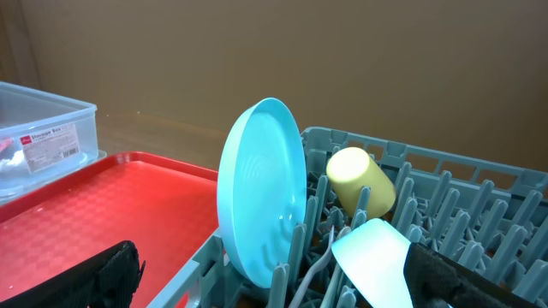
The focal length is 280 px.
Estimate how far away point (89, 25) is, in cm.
73.4
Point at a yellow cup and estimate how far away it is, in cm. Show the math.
Position in the image: (354, 172)
Edge pixels: (337, 152), (382, 215)
Apparent size = sqrt((382 - 337)^2 + (215 - 152)^2) = 77 px
Physical size ≈ 9.9 cm
Distance = focal length * physical size / apparent size = 280 * 9.9 / 77 = 36.0 cm
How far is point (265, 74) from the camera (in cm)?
61.5
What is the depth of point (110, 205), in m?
0.399
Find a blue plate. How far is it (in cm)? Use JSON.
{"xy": [261, 184], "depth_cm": 30.1}
